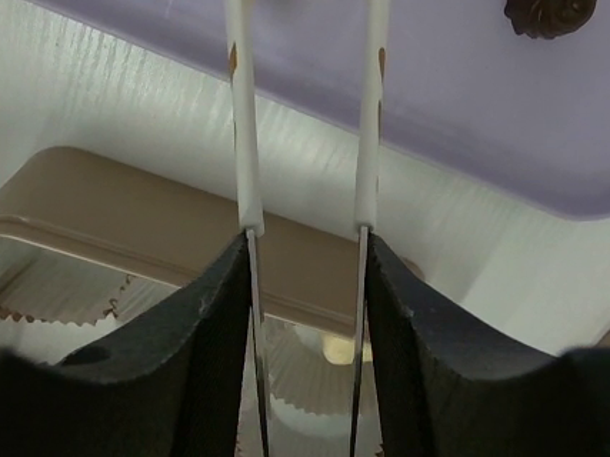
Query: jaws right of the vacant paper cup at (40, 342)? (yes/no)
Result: Yes
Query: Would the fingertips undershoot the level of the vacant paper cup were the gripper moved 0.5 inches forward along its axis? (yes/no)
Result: Yes
